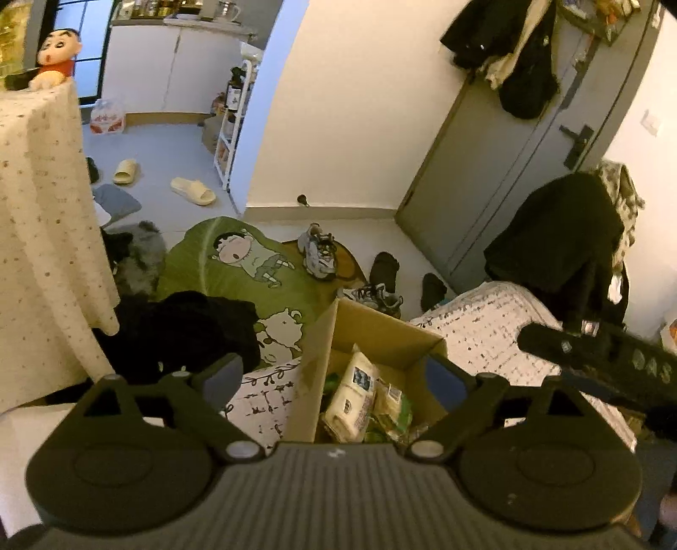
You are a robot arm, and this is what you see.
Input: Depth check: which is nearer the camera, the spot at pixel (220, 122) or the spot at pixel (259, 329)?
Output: Pretty sure it's the spot at pixel (259, 329).
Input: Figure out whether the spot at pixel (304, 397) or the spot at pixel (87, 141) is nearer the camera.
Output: The spot at pixel (304, 397), I think.
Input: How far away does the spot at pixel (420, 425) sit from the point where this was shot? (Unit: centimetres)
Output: It's 32.5 cm away.
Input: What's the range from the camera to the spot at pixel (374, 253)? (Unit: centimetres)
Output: 146.5 cm, roughly.
